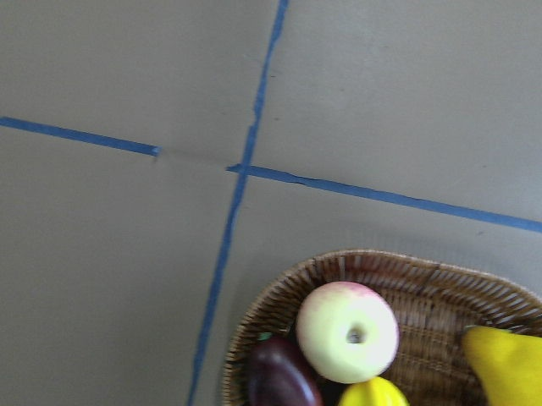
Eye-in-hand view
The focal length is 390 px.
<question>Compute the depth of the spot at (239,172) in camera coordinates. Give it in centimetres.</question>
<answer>39.6 cm.</answer>
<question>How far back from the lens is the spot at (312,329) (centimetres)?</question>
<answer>30.9 cm.</answer>
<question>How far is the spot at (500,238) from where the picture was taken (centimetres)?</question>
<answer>38.6 cm.</answer>
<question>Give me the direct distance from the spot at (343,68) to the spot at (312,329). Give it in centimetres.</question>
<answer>26.3 cm.</answer>
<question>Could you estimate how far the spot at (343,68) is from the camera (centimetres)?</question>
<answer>40.7 cm.</answer>
